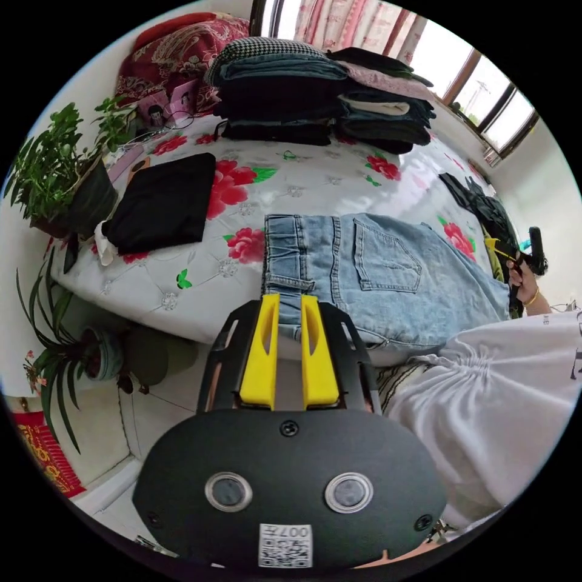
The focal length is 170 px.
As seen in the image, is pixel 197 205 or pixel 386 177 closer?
pixel 197 205

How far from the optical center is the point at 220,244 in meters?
0.272

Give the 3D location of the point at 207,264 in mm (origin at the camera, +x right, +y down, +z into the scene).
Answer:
(-145, -53, 260)

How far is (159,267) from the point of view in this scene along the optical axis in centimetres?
24.7

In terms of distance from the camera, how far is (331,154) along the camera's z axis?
1.223 feet

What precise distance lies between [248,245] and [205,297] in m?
0.111

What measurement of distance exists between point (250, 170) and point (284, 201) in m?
0.130

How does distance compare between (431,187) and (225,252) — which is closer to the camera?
(225,252)

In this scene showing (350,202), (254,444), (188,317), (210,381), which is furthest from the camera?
(350,202)

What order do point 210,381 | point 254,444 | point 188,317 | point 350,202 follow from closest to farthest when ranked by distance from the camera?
1. point 254,444
2. point 210,381
3. point 188,317
4. point 350,202

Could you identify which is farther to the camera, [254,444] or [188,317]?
[188,317]

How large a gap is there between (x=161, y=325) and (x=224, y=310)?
0.129 metres

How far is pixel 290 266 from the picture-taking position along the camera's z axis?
226 mm

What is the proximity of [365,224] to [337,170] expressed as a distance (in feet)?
0.736

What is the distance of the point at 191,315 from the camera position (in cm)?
23.9

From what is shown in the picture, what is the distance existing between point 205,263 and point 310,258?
17.4cm

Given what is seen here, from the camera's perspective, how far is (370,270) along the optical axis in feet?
0.795

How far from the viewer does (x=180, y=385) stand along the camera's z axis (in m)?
0.853

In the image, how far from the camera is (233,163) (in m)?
0.321

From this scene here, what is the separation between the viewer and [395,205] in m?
0.356

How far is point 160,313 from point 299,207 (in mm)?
320

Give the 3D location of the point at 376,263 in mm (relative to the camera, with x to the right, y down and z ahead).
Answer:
(130, -52, 248)

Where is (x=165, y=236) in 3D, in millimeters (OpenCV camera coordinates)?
(-229, -106, 241)
